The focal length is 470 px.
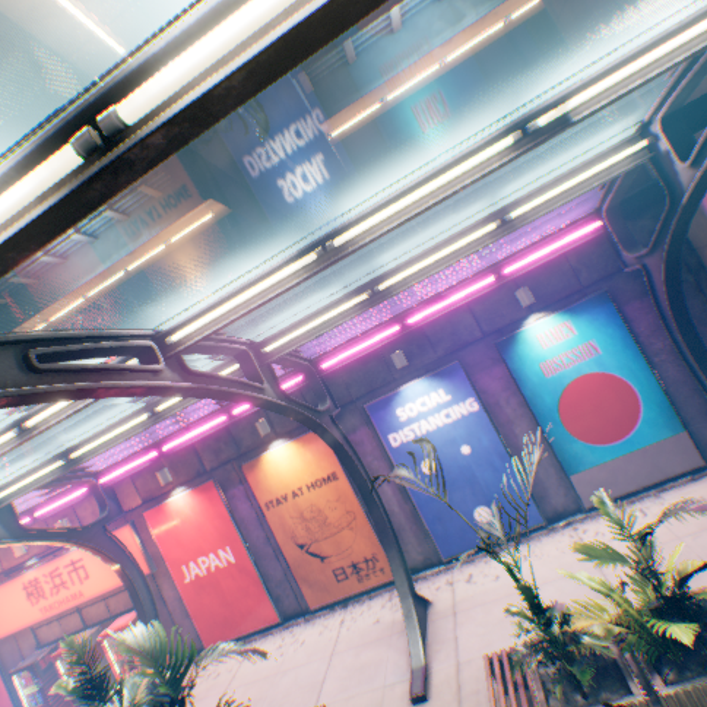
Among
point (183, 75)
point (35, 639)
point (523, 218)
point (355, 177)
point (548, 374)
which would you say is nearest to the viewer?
point (183, 75)

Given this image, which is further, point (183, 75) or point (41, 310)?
point (41, 310)

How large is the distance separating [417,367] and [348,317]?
14.4 feet

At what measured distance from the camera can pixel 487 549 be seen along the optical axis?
6210 millimetres

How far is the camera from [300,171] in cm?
1738

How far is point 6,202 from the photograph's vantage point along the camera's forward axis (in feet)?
5.82

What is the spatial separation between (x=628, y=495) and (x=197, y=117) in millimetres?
12551

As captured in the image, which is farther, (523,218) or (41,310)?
(41,310)

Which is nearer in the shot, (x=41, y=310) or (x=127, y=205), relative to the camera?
(x=127, y=205)

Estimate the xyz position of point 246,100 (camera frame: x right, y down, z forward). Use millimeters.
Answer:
(-418, -974, 1745)

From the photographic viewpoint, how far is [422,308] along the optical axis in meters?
11.0

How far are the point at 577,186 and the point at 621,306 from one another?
477cm

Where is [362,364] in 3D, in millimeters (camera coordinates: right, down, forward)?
(191, 275, 12225)

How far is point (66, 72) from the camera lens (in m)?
8.94

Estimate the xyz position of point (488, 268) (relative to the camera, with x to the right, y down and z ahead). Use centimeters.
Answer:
(315, -204, 1140)

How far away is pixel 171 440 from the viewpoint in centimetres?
1229

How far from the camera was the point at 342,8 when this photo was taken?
61.5 inches

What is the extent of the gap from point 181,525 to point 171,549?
86 centimetres

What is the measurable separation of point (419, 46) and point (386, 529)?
15.4 metres

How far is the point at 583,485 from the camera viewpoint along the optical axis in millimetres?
11444

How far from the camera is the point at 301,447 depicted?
41.2ft

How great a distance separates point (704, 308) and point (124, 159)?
41.1 feet

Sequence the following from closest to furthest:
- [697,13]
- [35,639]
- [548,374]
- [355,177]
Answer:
[697,13]
[548,374]
[35,639]
[355,177]
